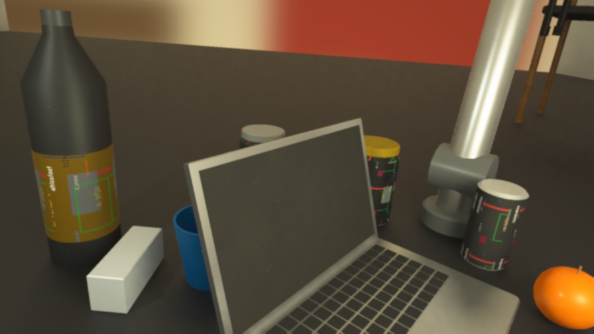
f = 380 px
Prompt: What's the camera's distance to the can at (493, 224) in cm?
Response: 53.0 cm

Prompt: What's the camera's distance to the bottle at (71, 146) in cm?
Response: 43.6 cm

Prompt: What's the camera's distance to the block at (125, 270) in cm?
Response: 42.2 cm

Prompt: What's the camera's distance to the surface at (289, 285) in cm?
Response: 43.8 cm

Prompt: What's the camera's distance to the surface at (247, 204) in cm?
Response: 39.2 cm

Prompt: What's the camera's distance to the surface at (347, 256) in cm?
Response: 53.4 cm

Prompt: does the surface at (545, 146) sit further than 180 cm away from the lens
Response: No

